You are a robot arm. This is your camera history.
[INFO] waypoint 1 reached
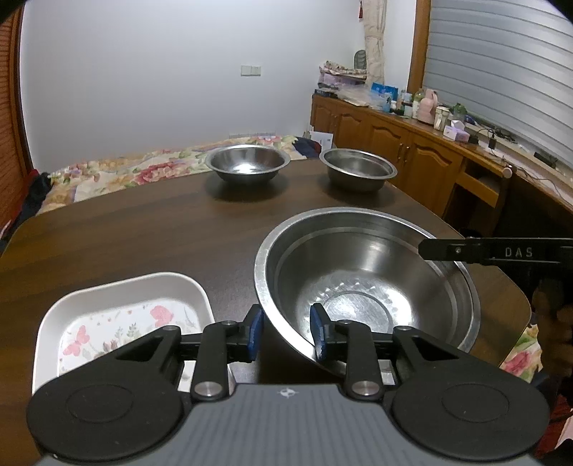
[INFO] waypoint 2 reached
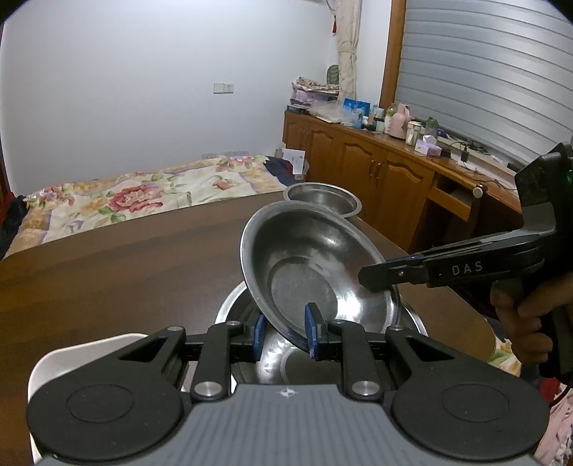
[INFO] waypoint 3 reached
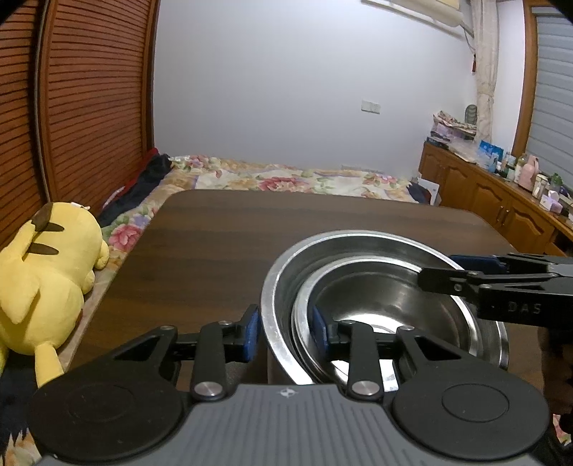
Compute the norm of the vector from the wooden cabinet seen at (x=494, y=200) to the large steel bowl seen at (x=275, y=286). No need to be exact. 177 cm
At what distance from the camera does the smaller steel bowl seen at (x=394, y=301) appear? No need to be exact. 21 cm
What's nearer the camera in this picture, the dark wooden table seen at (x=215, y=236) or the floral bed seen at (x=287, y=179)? the dark wooden table
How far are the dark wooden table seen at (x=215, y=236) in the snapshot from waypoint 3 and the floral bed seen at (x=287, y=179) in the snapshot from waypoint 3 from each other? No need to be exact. 106 cm
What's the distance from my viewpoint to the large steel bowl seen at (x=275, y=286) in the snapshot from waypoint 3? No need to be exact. 16 cm
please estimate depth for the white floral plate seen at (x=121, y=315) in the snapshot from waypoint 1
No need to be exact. 18 cm
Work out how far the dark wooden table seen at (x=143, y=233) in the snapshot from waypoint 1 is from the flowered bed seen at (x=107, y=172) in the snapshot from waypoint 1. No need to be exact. 111 cm
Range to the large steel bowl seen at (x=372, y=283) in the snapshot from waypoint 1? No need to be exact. 23 cm
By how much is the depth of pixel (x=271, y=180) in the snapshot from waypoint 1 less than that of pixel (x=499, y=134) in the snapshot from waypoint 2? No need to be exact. 69 cm
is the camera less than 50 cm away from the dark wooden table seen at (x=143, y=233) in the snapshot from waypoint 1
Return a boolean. true
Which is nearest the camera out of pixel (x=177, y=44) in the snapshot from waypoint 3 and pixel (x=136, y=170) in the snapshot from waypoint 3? pixel (x=136, y=170) in the snapshot from waypoint 3
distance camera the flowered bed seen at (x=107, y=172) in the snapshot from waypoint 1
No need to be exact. 105 cm
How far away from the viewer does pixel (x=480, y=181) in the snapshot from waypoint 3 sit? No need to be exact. 144 cm
